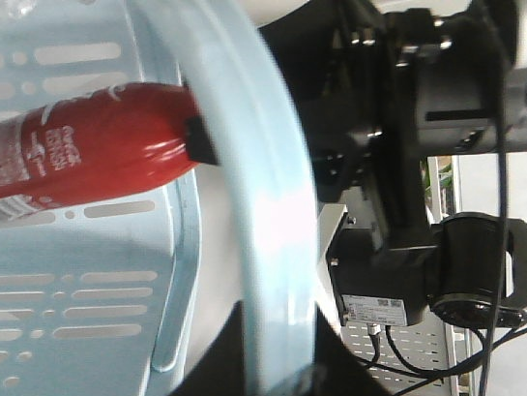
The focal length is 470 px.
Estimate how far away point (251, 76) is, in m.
0.077
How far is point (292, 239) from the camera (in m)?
0.077
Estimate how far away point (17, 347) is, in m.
0.240
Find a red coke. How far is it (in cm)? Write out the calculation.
Location: (84, 156)
Edges: (71, 98), (94, 203)
Size in the image = √((94 - 71)² + (203 - 98)²) = 107 px
True size ≈ 4.3 cm
Depth = focal length × true size / size in the image = 470 × 4.3 / 107 = 18.9 cm
